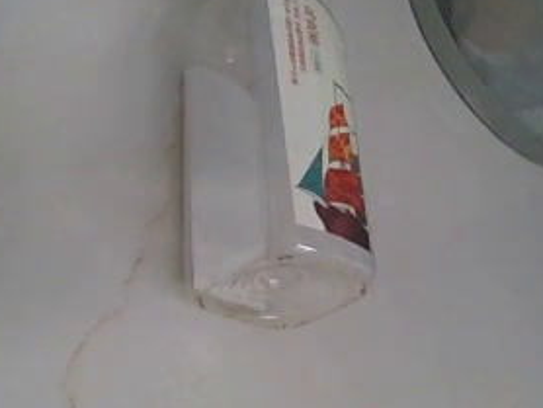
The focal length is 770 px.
point (260, 319) range from camera = 12 inches
sensor-to-point (499, 26) distance = 18 inches
camera range to point (57, 346) = 10 inches
depth reading for point (305, 104) = 11 inches
estimated depth of point (14, 319) = 10 inches
point (303, 213) z distance from camera = 10 inches
